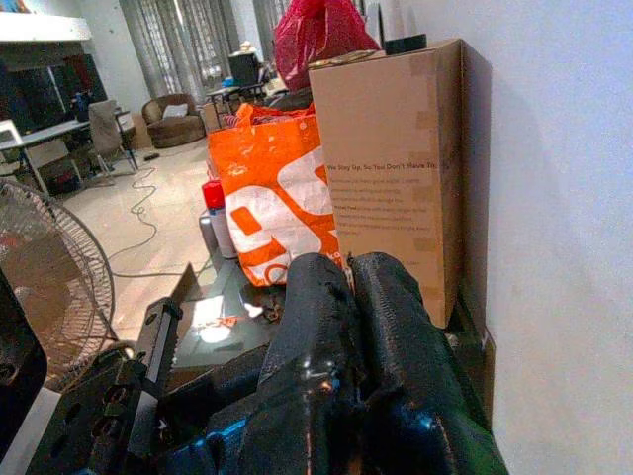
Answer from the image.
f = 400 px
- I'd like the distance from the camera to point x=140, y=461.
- 10.4 cm
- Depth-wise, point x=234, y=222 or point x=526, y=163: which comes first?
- point x=526, y=163
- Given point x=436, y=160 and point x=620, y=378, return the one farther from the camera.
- point x=436, y=160
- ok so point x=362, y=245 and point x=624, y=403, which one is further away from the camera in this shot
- point x=362, y=245
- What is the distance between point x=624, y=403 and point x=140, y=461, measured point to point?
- 31.4 cm
